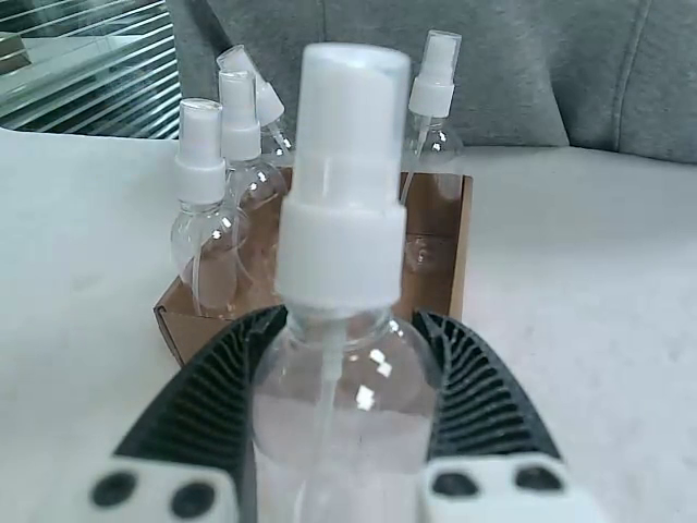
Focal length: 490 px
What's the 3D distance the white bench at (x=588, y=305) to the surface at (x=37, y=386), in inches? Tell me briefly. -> approx 13.1 in
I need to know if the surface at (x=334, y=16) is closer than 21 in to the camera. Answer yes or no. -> Yes.
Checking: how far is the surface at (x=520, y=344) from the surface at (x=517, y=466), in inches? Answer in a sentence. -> It's about 8.6 in.
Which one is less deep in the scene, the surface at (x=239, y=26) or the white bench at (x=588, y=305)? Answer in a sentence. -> The white bench at (x=588, y=305) is closer.
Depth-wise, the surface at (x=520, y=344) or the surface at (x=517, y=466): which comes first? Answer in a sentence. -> The surface at (x=517, y=466) is nearer.
